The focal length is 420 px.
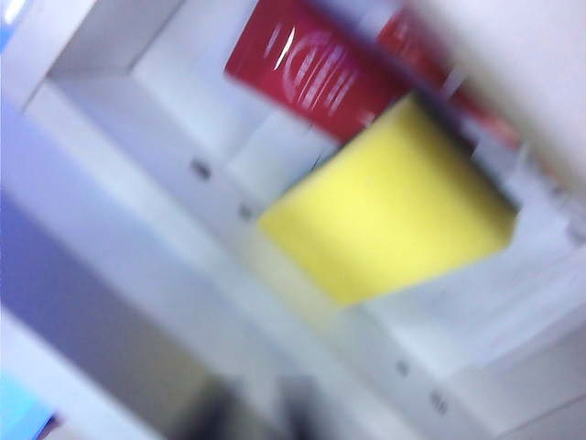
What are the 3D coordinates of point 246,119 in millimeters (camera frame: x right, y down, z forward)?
(-28, -53, 224)

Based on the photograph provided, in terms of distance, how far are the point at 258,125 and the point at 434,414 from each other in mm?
191

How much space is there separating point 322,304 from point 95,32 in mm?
163

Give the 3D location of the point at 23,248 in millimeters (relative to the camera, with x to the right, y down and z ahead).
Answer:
(-89, 10, 135)

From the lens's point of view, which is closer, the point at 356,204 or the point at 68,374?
the point at 68,374

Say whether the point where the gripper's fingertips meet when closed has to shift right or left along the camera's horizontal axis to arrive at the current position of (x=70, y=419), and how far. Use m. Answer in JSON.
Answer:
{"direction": "left", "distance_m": 0.060}

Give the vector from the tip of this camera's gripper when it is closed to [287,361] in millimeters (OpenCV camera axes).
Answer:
(4, 28, 93)

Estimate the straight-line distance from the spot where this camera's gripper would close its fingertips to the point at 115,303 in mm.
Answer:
75

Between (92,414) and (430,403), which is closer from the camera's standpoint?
(92,414)

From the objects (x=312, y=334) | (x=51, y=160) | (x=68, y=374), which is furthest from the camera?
(x=312, y=334)

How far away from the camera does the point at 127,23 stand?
7.26 inches

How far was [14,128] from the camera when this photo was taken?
165mm

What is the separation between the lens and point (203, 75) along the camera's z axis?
0.219 m

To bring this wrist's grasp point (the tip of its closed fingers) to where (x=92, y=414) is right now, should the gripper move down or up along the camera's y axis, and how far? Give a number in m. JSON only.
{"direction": "down", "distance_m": 0.021}

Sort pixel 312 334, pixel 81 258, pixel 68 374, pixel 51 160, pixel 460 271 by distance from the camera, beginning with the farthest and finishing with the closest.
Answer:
pixel 460 271, pixel 312 334, pixel 51 160, pixel 81 258, pixel 68 374

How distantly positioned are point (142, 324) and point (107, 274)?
0.073 ft

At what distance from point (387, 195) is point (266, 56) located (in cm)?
8.9

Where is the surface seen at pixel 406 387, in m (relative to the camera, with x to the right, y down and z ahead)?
(0.061, 0.095, 0.236)

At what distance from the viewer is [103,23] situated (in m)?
0.170

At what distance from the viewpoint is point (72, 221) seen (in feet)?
0.515

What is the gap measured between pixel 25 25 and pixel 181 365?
143mm

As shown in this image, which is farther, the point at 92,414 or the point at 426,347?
the point at 426,347

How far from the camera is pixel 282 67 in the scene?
19.7 centimetres

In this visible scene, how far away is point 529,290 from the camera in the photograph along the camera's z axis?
0.235 meters

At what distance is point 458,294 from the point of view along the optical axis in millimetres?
243

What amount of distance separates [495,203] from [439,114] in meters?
0.057

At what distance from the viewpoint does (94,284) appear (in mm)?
146
